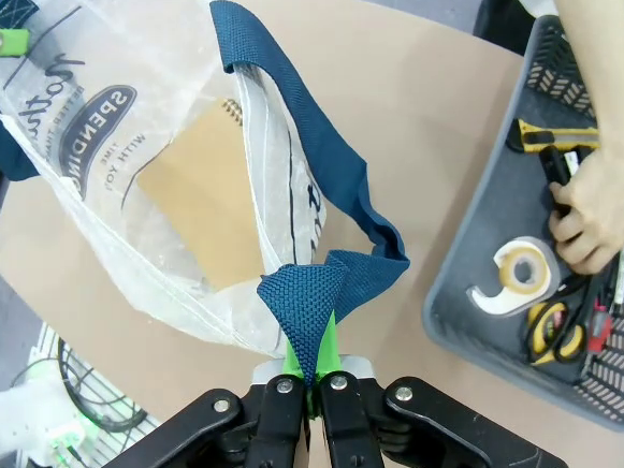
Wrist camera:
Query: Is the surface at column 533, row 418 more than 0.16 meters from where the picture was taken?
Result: Yes
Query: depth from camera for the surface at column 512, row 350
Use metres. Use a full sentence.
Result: The camera is separated from the surface at column 512, row 350 by 0.359 meters.
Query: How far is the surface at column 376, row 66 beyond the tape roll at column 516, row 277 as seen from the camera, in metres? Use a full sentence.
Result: Relative to the camera, the surface at column 376, row 66 is deeper than the tape roll at column 516, row 277 by 0.069 meters.
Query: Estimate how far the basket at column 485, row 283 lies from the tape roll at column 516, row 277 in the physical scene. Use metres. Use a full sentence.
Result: The segment joining the tape roll at column 516, row 277 and the basket at column 485, row 283 has a length of 0.035 meters.
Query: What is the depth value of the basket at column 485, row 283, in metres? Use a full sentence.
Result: The depth at the basket at column 485, row 283 is 0.377 meters.
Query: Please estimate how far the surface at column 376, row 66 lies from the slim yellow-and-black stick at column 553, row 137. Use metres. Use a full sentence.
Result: The distance separating the surface at column 376, row 66 and the slim yellow-and-black stick at column 553, row 137 is roughly 0.225 meters.
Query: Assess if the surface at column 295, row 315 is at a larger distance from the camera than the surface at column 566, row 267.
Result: No
